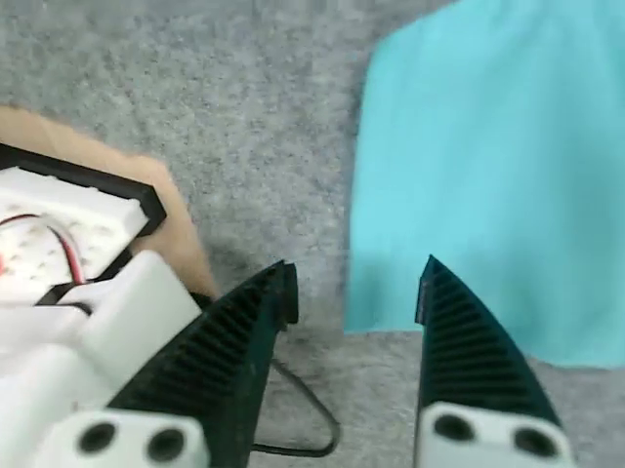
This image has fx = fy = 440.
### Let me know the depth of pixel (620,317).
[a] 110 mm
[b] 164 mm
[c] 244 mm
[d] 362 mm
b

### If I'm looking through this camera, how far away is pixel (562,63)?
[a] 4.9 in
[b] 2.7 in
a

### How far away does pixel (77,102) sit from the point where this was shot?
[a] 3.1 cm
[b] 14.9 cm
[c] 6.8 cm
b

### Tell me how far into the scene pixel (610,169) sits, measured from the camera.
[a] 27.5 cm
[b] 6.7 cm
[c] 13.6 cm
c

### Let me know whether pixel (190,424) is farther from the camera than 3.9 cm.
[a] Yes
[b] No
a

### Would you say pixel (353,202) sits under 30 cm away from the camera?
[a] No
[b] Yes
b

